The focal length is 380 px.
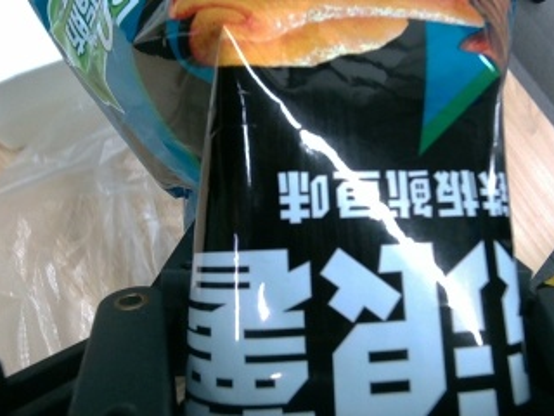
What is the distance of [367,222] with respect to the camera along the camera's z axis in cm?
6.0

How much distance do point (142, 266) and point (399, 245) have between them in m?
0.204

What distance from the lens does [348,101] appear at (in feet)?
0.201

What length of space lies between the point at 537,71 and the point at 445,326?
1717mm

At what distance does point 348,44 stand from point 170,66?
0.033 metres

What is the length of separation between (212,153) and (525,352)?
64 millimetres

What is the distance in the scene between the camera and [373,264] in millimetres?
60

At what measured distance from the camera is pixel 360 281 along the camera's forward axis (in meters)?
0.060

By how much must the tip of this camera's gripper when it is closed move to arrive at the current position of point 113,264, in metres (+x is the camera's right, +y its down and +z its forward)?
(-0.112, 0.027, 0.119)

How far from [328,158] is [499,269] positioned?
35mm

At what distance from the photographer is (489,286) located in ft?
0.201

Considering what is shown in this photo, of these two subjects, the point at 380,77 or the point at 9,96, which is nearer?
the point at 380,77

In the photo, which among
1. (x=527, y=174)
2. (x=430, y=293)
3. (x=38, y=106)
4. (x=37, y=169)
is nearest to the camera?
(x=430, y=293)

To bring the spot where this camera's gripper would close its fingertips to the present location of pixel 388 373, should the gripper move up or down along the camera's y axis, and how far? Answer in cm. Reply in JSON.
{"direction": "down", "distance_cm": 2.0}

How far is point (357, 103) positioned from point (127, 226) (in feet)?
0.680

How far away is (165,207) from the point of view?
247 millimetres

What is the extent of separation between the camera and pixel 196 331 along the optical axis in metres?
0.064

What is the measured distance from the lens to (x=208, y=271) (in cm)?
6.2

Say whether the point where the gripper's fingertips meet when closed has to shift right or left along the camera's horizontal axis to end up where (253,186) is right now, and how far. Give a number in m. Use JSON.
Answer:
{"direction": "left", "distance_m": 0.018}

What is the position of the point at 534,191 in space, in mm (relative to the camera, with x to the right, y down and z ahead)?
(254, -16, 358)

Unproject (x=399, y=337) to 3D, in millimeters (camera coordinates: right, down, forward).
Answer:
(20, 21, 60)

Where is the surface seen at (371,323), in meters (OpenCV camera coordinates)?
(0.015, 0.018, 0.060)

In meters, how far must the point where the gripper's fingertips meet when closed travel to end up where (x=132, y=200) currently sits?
0.167

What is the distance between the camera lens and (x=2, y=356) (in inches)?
8.17

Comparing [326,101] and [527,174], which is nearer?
[326,101]

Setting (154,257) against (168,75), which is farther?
(154,257)

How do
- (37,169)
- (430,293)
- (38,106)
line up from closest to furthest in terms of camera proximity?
1. (430,293)
2. (37,169)
3. (38,106)
